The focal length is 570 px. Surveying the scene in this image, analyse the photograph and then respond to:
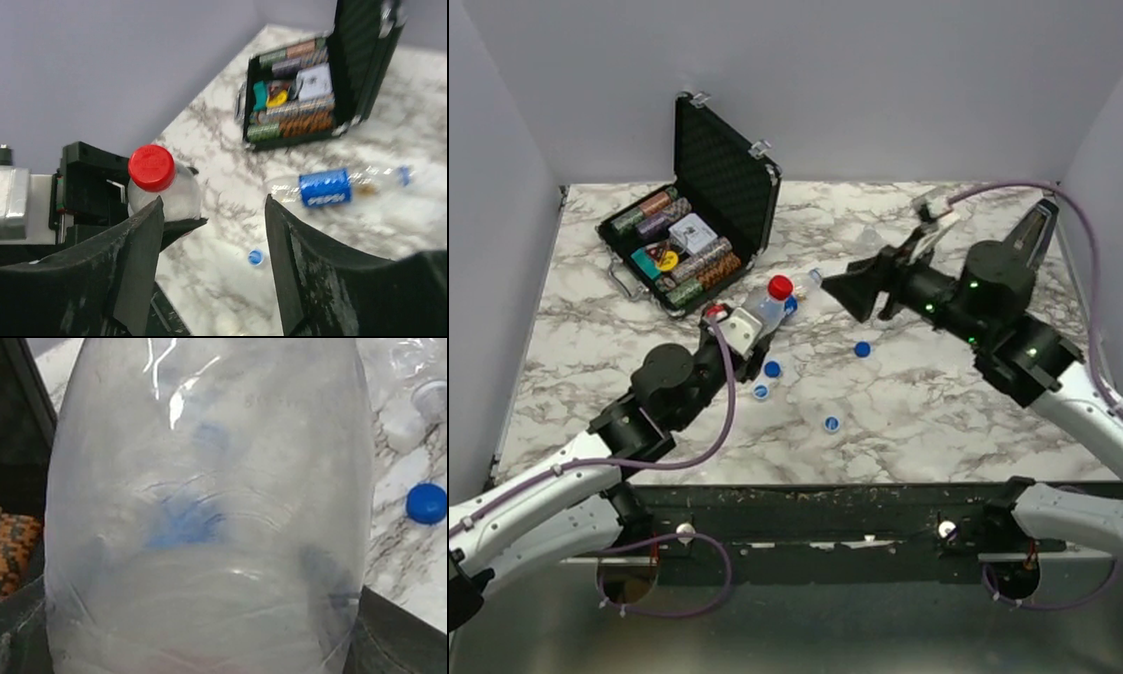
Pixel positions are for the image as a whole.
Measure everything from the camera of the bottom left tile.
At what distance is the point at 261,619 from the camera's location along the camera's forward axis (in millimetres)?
80

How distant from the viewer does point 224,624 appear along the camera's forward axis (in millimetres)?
78

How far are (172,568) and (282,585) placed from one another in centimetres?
1.6

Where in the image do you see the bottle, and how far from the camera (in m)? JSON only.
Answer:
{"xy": [205, 538], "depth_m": 0.076}

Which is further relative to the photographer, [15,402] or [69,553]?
[15,402]

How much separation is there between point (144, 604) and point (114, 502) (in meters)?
0.01

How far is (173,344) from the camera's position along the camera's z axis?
0.07 m

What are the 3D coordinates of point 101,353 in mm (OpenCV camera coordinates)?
(-17, -21, 78)

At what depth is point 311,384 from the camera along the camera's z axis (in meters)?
0.08

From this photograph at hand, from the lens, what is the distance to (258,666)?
82 millimetres

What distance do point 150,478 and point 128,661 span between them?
1.05 inches

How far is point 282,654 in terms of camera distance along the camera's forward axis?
8.3 cm

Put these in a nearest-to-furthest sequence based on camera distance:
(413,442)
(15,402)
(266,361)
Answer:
(266,361) < (15,402) < (413,442)

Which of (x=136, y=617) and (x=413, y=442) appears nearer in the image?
(x=136, y=617)

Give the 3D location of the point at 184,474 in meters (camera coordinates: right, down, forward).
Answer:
(-0.005, -0.004, 0.075)

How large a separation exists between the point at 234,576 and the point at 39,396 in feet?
1.27

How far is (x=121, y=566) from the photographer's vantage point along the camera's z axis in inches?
3.07

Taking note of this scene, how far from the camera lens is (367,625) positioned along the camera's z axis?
0.09 m
